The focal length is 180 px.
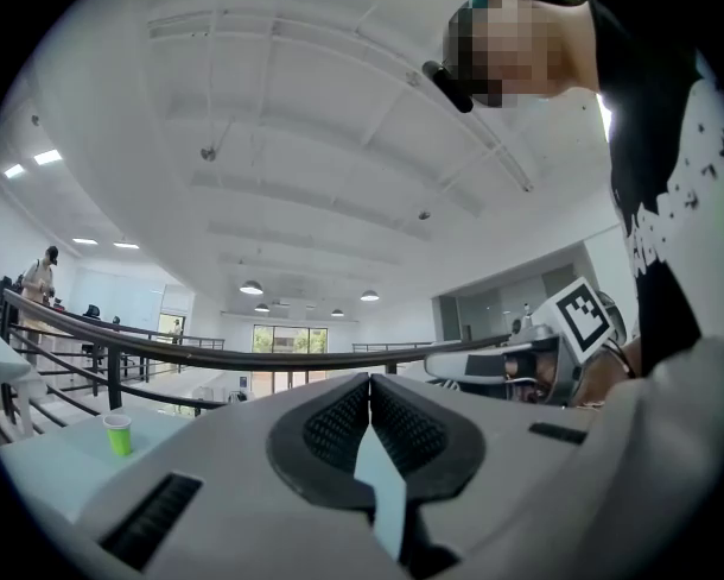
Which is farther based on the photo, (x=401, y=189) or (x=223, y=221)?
(x=223, y=221)

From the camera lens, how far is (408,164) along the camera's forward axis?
2553mm

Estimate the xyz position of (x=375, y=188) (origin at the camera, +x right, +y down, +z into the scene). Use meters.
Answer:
(0.254, -1.949, 3.150)

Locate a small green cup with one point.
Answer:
(115, 433)

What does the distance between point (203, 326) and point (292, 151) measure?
5.444 meters

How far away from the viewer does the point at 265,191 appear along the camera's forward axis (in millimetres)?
2957

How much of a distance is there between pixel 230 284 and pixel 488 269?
8412mm

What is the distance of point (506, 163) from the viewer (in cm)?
199.3

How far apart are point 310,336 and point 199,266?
4.416m

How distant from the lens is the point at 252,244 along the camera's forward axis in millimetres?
4518

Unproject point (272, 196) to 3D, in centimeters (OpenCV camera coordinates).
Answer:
(-172.9, -178.1, 301.7)

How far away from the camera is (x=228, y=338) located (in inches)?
230.85

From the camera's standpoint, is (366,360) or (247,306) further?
(247,306)

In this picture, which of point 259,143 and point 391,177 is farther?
point 391,177

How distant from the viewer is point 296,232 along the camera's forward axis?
442.6cm

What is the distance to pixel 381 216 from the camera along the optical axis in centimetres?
401.2

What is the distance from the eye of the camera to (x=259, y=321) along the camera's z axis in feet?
21.126

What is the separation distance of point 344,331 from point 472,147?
6820mm
